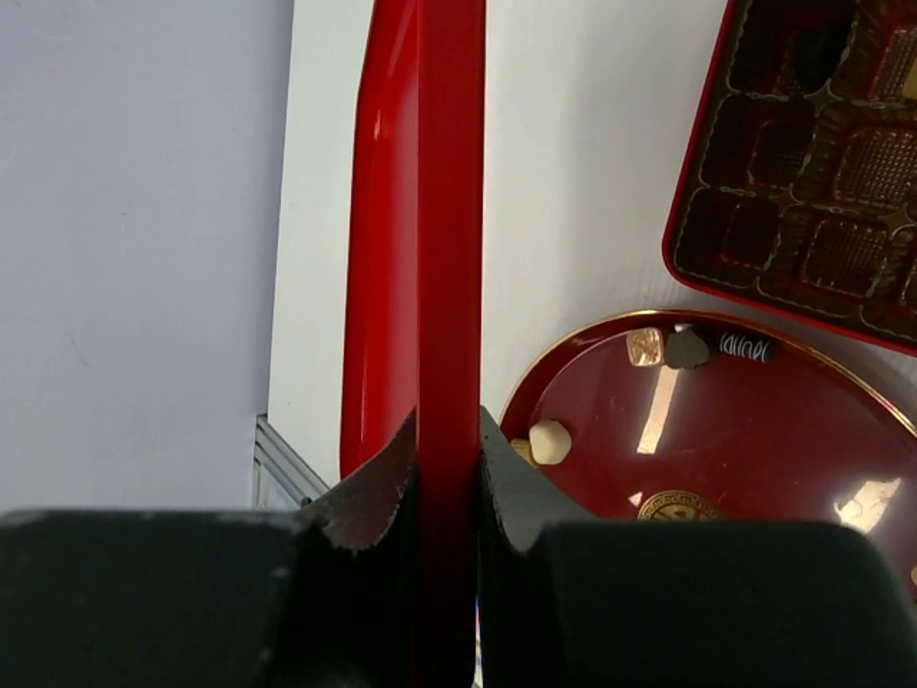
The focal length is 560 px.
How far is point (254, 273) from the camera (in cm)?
74.0
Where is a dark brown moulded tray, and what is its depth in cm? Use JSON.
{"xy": [794, 218], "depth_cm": 25.5}
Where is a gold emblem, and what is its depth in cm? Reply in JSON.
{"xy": [674, 505], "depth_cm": 35.4}
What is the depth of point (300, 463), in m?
0.740
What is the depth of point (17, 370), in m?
0.602
